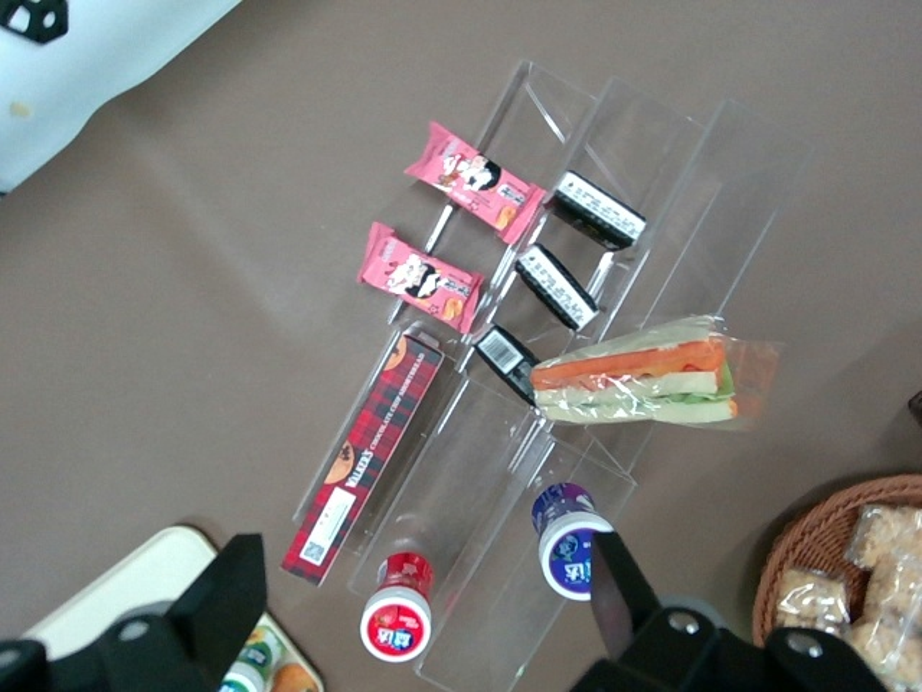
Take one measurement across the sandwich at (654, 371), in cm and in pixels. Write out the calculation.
True size ≈ 16.1 cm
Edge pixels: (532, 370), (774, 372)
Size in pixels = √((774 - 532)² + (372 - 370)²) = 242 px
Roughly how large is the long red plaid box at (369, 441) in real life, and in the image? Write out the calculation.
True size ≈ 23.7 cm
Edge pixels: (296, 574), (423, 343)
Size in pixels = √((423 - 296)² + (574 - 343)²) = 264 px
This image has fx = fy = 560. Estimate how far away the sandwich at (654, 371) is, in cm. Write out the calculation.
Distance = focal length · true size / size in pixels = 560 · 16.1 / 242 = 37.3 cm
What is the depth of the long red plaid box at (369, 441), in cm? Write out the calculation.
Distance = focal length · true size / size in pixels = 560 · 23.7 / 264 = 50.3 cm
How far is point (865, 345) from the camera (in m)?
0.576
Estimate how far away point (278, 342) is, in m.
0.586
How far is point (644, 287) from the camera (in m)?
0.574
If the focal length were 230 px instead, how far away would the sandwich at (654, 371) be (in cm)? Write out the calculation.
Distance = focal length · true size / size in pixels = 230 · 16.1 / 242 = 15.3 cm
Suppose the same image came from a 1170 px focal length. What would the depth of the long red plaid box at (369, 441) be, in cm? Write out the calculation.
Distance = focal length · true size / size in pixels = 1170 · 23.7 / 264 = 105.0 cm
